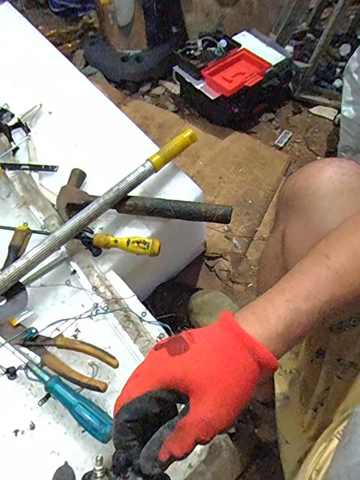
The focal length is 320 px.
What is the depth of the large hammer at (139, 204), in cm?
55.3
